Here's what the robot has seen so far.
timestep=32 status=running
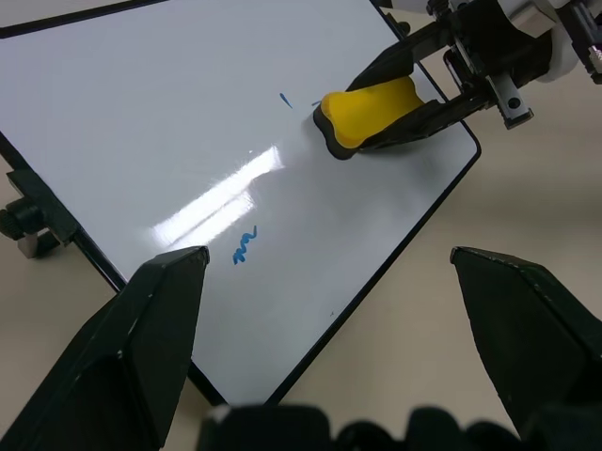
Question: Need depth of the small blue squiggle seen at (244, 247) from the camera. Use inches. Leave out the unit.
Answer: 6.9

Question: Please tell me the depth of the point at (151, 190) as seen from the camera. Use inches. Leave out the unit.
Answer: 6.4

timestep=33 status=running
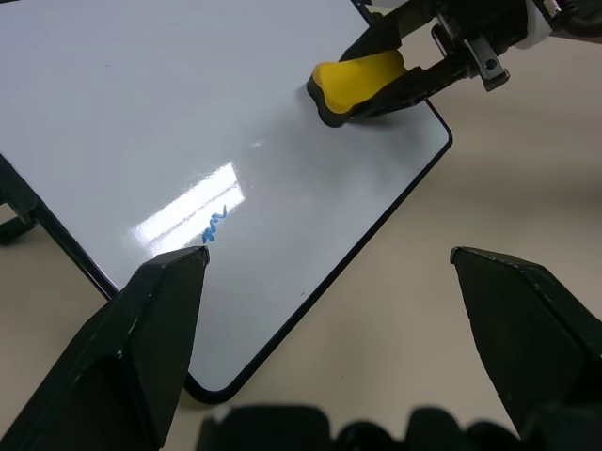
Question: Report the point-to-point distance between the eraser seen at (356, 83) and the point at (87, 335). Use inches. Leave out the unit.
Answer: 8.0

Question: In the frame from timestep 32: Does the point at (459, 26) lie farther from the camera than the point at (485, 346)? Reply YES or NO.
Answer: YES

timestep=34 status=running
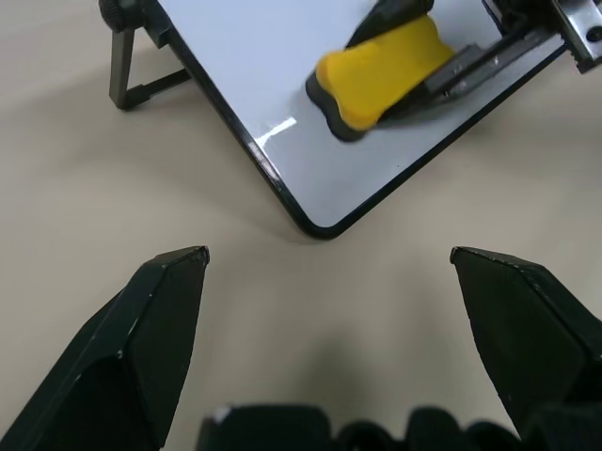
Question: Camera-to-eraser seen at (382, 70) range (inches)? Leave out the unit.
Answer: 5.9

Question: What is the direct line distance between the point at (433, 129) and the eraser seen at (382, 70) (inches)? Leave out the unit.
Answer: 1.7

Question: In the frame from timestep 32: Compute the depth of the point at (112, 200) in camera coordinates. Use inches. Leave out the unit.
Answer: 6.1

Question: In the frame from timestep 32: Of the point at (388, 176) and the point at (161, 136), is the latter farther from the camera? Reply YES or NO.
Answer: NO

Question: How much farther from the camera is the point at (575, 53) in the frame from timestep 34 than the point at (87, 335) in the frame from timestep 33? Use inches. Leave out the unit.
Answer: 3.1

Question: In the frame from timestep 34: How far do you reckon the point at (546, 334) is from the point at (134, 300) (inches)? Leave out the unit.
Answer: 2.9

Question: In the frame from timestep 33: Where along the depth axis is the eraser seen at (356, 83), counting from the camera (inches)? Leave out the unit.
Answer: 8.7

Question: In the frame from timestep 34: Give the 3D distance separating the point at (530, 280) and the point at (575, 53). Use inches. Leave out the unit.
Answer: 4.7

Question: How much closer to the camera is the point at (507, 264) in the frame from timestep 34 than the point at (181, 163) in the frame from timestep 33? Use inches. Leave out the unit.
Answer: 3.4

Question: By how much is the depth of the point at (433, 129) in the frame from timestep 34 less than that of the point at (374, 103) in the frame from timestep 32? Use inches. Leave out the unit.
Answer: 1.9

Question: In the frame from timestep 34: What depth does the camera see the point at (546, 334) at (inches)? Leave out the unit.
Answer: 2.6

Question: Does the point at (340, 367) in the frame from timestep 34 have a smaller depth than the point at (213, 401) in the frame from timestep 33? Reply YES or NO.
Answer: YES

